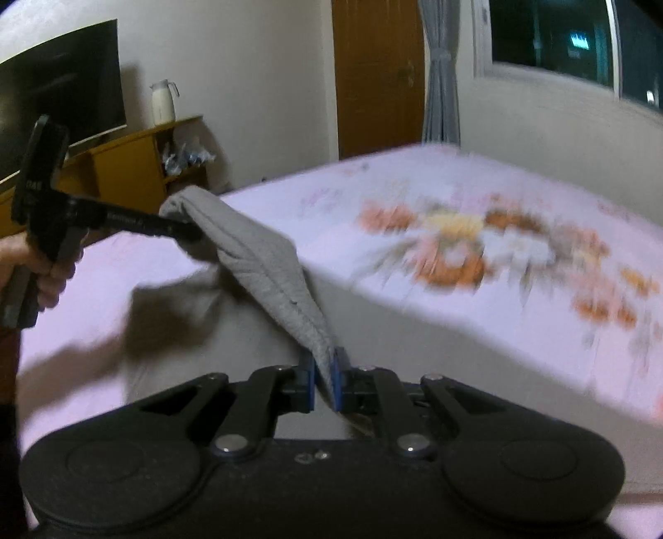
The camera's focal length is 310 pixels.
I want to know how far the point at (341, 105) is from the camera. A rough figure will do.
2.3 m
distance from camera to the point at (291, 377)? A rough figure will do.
0.1 m
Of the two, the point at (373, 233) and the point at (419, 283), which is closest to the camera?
the point at (419, 283)
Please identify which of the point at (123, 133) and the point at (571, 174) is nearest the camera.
the point at (571, 174)
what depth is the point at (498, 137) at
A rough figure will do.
1.5 m
